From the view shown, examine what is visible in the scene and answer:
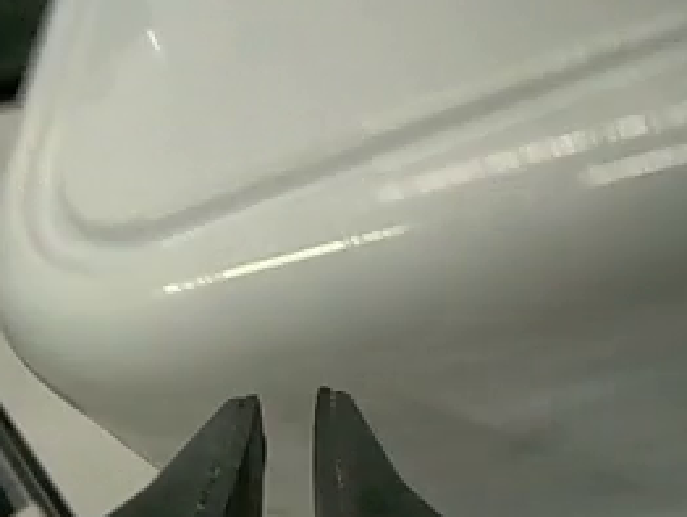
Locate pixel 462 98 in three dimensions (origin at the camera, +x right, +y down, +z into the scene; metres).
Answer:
(0.018, -0.024, 0.153)

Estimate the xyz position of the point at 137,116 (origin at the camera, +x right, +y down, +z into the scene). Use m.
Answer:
(-0.039, -0.026, 0.190)

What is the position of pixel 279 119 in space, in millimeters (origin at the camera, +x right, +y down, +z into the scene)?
(-11, -23, 170)

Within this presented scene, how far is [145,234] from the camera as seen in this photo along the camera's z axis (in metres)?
0.171

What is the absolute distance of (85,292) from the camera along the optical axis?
174 millimetres

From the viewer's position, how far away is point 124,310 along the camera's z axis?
0.556 feet

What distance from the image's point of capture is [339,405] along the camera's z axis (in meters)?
0.133

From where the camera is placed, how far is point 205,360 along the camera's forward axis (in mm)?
168

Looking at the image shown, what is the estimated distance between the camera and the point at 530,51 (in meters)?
0.151

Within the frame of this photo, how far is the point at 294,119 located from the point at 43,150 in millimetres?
61

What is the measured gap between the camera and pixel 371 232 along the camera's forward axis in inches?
5.93

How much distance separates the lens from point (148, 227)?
0.563ft

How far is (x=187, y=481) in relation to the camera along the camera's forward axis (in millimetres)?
104
